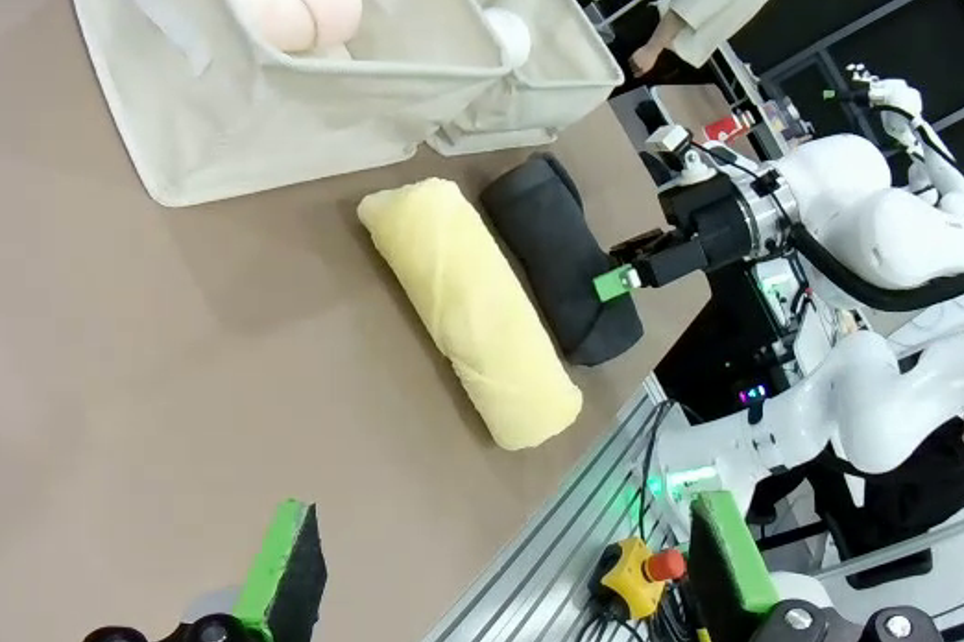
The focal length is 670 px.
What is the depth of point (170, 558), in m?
0.300
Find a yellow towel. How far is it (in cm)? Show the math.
Position in the image: (455, 275)
Opposite edges: (401, 188), (552, 433)
Size in pixels = √((552 - 401)² + (433 - 188)²) = 288 px
Physical size ≈ 21.1 cm
Distance = focal length · physical size / size in pixels = 670 · 21.1 / 288 = 49.1 cm
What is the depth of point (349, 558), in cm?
38.5
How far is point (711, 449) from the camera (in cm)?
97.3
